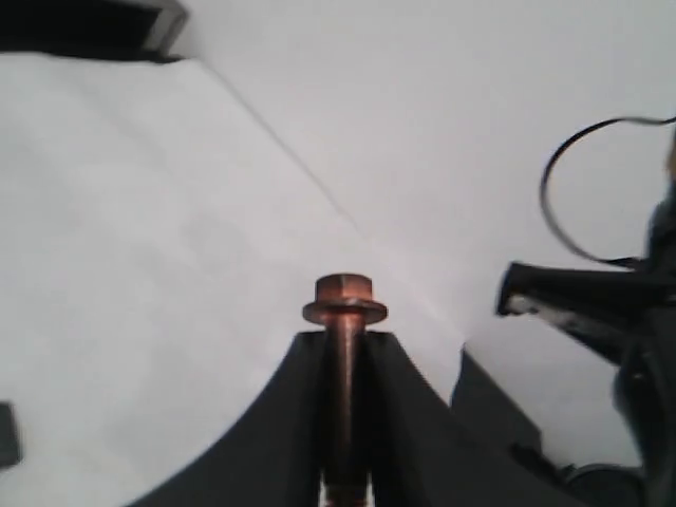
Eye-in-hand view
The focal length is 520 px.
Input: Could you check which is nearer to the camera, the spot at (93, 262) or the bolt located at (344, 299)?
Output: The bolt located at (344, 299).
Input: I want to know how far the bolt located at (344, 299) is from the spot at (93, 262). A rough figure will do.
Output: 14 inches.
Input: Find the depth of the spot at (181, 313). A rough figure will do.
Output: 17 inches.
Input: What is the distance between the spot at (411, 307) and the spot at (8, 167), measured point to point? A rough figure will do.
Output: 19 inches.
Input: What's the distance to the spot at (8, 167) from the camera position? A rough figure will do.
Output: 16 inches.
